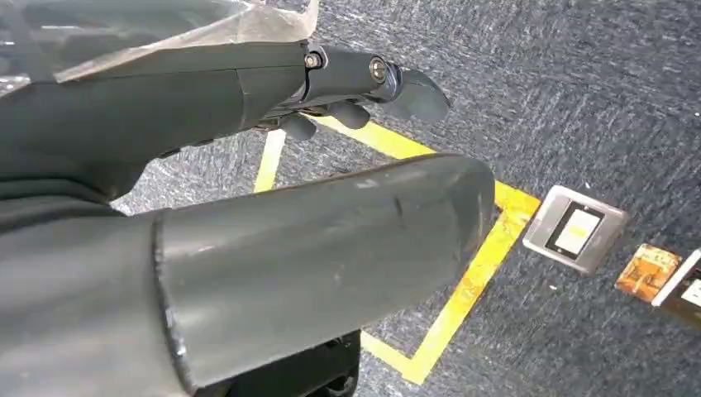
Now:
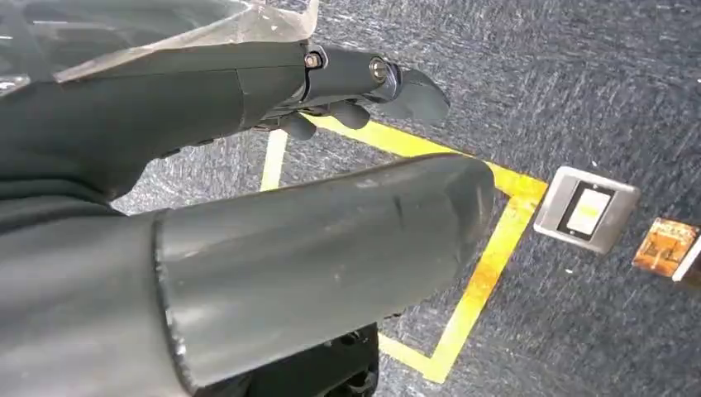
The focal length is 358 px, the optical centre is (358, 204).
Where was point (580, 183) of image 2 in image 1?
[572, 203]
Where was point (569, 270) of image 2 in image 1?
[553, 287]
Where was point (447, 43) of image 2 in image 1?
[454, 52]
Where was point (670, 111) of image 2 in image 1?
[666, 141]
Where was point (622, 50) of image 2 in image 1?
[625, 77]
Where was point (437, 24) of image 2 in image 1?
[446, 32]
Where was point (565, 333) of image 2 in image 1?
[543, 347]
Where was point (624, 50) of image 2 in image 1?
[627, 77]
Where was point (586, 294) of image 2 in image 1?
[567, 310]
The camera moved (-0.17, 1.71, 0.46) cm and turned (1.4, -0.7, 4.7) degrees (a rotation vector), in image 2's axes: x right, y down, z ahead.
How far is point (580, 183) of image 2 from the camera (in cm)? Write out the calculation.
Same point in image 1: (572, 203)
Lens distortion: small
Without the rotation = (572, 203) rotated by (-1.4, 0.7, -4.7) degrees = (577, 194)
Parallax in y = 194 - 183 = 11 px
Pixels from centre = 194 - 204 = -10 px
Depth = (focal length * move down - pixels from centre * move ahead) / parallax = (358 * 1.71 - (-10) * 0.46) / 11 = (612.18 - (-4.6)) / 11 = 616.78 / 11 = 56.1 cm
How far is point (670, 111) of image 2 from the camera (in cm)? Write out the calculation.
Same point in image 1: (666, 141)
Lens distortion: small
Without the rotation = (666, 141) rotated by (-1.4, 0.7, -4.7) degrees = (666, 124)
Parallax in y = 124 - 111 = 13 px
Pixels from centre = 124 - 204 = -80 px
Depth = (focal length * move down - pixels from centre * move ahead) / parallax = (358 * 1.71 - (-80) * 0.46) / 13 = (612.18 - (-36.8)) / 13 = 648.98 / 13 = 49.9 cm
